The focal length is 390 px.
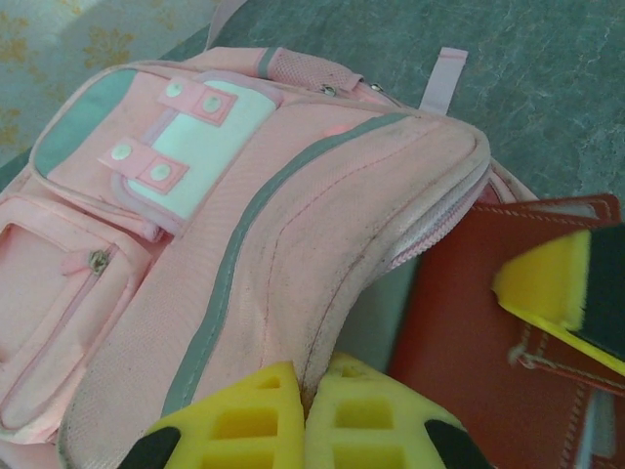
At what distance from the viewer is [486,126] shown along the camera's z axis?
34.2 centimetres

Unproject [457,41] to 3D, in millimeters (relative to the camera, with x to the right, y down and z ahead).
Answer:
(151, -196, 385)

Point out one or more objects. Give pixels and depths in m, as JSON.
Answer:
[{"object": "notebook", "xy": [458, 332], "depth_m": 0.158}]

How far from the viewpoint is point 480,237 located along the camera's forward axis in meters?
0.171

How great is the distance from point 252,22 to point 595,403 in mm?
464

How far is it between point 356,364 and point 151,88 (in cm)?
27.0

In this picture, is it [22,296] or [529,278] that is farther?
[22,296]

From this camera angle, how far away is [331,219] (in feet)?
0.356

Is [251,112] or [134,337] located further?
[251,112]

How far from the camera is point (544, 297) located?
0.134 m

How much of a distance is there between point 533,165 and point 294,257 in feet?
0.968

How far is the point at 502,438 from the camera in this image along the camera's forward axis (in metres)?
0.139

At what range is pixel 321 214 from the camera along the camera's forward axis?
4.45 inches

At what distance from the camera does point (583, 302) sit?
0.123 m

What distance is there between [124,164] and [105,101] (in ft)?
0.233

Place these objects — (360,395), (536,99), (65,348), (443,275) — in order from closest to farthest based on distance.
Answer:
(360,395)
(443,275)
(65,348)
(536,99)

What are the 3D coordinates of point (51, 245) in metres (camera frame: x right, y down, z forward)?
(-0.164, 0.007, 0.244)

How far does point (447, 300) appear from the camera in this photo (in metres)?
0.165
